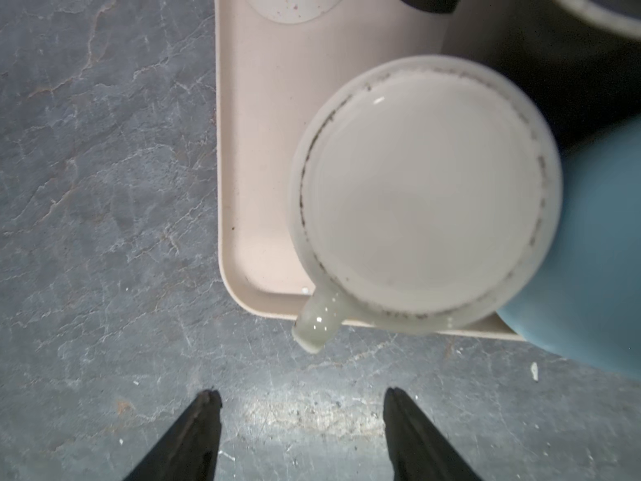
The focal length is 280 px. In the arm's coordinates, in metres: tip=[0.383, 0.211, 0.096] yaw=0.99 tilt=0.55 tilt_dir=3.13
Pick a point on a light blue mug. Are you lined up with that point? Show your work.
Light blue mug: at (611, 304)
Spot straight below the gripper: (340, 328)
Error right in the image ≈ 0.085 m
Error up in the image ≈ 0.036 m
Image right, in the arm's axes = (cos(yaw), sin(yaw)) = (cos(0.99), sin(0.99)) = (0.549, 0.836)
Image up, in the arm's axes = (-sin(yaw), cos(yaw)) = (-0.836, 0.549)
Move = error right × image right + error up × image up = 0.085 × (0.549, 0.836) + 0.036 × (-0.836, 0.549) = (0.017, 0.091) m
New position = tip + move = (0.383, 0.211) + (0.017, 0.091) = (0.400, 0.302) m
Distance to move = √(0.017² + 0.091²) = 0.093 m
Lined up (within 0.02 m)? 0.093 ≥ 0.02, so no
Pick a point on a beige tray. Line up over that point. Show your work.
Beige tray: at (282, 66)
Spot straight below the gripper: (340, 328)
Error right in the image ≈ -0.036 m
Error up in the image ≈ 0.157 m
Image right, in the arm's axes = (cos(yaw), sin(yaw)) = (cos(0.99), sin(0.99)) = (0.549, 0.836)
Image up, in the arm's axes = (-sin(yaw), cos(yaw)) = (-0.836, 0.549)
Move = error right × image right + error up × image up = -0.036 × (0.549, 0.836) + 0.157 × (-0.836, 0.549) = (-0.151, 0.056) m
New position = tip + move = (0.383, 0.211) + (-0.151, 0.056) = (0.232, 0.267) m
Distance to move = √((-0.151)² + 0.056²) = 0.161 m
Lined up to begin with (within 0.02 m)? 0.161 ≥ 0.02, so no
